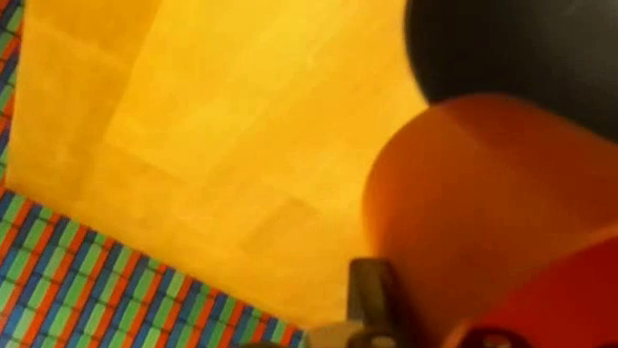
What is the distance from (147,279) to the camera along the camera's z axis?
1.166 m

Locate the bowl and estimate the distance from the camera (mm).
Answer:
(530,35), 293 mm

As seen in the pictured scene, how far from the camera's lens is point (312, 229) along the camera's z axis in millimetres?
588

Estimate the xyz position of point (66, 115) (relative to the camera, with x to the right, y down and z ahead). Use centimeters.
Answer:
(-17.7, -4.3, 55.6)

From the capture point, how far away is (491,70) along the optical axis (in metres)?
0.289

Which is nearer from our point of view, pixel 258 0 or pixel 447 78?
pixel 447 78

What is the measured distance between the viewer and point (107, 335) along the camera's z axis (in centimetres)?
111.9

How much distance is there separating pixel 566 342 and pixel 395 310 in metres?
0.072

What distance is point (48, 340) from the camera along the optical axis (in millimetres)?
1083

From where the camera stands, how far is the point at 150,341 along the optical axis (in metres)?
1.142

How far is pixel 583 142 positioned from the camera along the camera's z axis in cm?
16.3

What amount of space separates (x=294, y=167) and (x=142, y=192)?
18.5 cm

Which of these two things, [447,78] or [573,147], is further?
[447,78]

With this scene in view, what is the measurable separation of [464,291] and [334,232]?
44.6cm

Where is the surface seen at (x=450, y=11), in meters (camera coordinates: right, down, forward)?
(0.046, -0.053, 0.260)

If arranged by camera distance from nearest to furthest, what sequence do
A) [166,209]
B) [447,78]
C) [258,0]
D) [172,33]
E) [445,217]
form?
[445,217] < [447,78] < [258,0] < [172,33] < [166,209]

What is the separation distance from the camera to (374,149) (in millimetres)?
456

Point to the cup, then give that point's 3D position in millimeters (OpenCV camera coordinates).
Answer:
[530, 182], at (41, 2, 148)

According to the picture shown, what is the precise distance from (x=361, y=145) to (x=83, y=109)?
207 millimetres
